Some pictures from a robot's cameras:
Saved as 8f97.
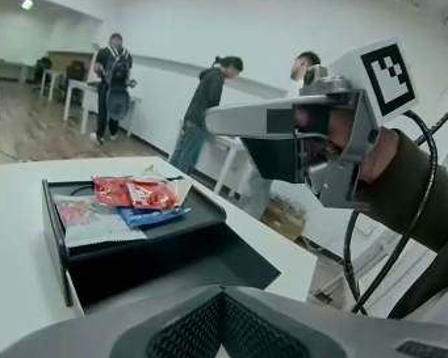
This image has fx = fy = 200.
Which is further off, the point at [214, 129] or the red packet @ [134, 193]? red packet @ [134, 193]
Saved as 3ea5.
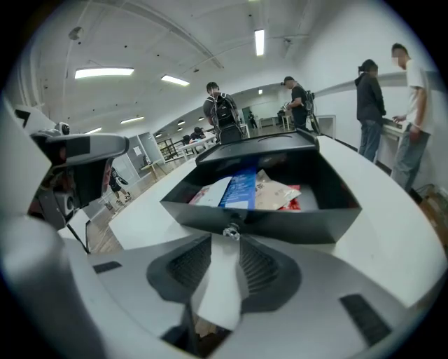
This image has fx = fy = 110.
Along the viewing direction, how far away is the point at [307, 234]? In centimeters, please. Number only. 10.1
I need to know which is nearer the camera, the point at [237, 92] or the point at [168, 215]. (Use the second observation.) point at [168, 215]
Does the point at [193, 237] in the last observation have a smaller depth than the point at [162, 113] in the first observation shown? Yes.
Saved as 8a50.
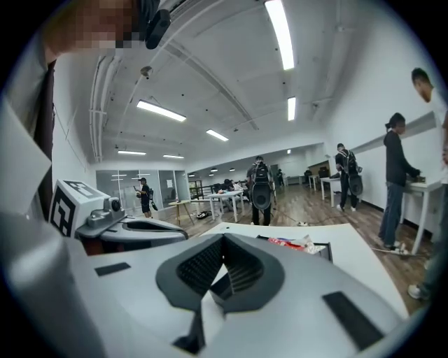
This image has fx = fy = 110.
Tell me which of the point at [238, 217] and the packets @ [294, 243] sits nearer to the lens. packets @ [294, 243]
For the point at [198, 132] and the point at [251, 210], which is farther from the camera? point at [198, 132]
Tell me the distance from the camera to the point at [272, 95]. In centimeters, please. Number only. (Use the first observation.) 233.0
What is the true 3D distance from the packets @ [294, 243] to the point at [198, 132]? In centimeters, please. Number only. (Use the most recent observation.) 483.2
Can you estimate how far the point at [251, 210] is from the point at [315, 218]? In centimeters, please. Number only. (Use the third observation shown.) 188.8
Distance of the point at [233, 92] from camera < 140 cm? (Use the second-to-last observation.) No.
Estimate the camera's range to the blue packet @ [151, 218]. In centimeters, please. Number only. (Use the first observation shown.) 26.3
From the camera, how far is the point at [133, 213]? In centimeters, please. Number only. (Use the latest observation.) 379.5
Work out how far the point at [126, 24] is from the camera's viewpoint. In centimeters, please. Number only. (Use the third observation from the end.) 310.7
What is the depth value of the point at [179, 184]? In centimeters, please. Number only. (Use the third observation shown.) 565.6
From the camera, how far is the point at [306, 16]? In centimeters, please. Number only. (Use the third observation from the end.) 193.4
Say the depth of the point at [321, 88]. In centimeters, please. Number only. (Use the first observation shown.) 14.8
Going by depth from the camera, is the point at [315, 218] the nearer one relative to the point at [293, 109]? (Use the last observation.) Yes.
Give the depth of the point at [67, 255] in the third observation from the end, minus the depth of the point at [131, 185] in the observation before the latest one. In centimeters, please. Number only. -381.7
